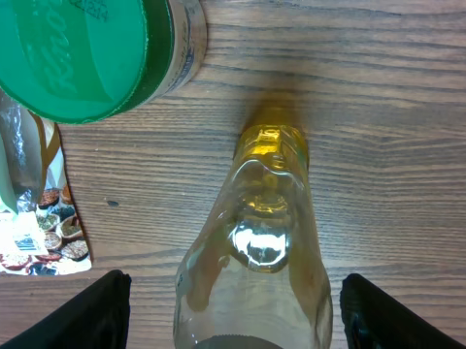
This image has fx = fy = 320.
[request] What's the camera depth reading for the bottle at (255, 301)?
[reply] 0.076 m from the camera.
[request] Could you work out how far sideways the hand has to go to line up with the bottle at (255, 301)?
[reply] Should be 0.003 m to the right.
